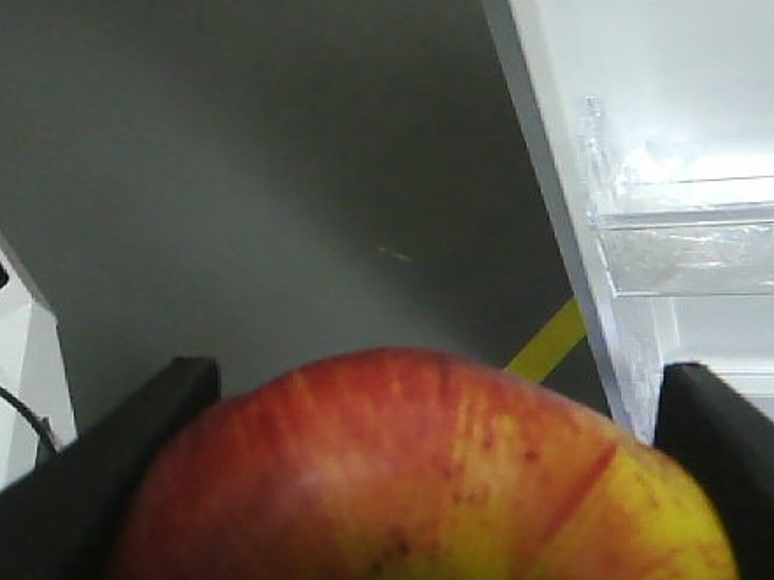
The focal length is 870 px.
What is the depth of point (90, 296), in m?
1.576
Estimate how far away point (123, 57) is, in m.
1.985
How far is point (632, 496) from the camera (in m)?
0.083
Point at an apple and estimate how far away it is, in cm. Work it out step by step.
Position in the image: (394, 501)
Edges: (134, 502), (708, 502)
Span in pixels = 708 − 134 = 574 px
Real span ≈ 5.4 cm
Distance from the camera = focal length × real span / span in pixels = 870 × 5.4 / 574 = 8.2 cm
